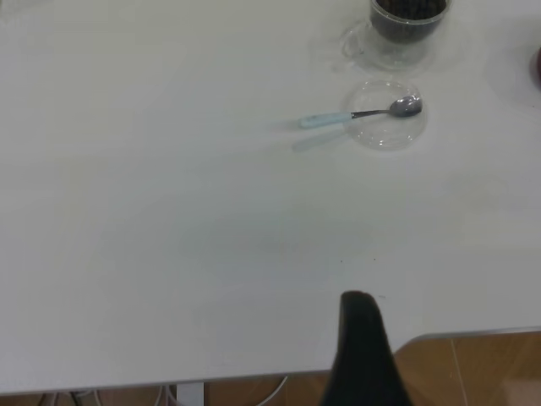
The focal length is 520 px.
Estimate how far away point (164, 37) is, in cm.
60.4
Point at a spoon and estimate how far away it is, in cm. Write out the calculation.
Position in the image: (408, 106)
Endpoints: (302, 128), (422, 103)
Size in the image = sqrt((422 - 302)^2 + (128 - 103)^2) = 123 px
Real size: about 13.0 cm
Distance from the camera = focal length * real size / size in the image = 520 * 13.0 / 123 = 55.0 cm
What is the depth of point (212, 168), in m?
0.528
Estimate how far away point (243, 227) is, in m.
0.500
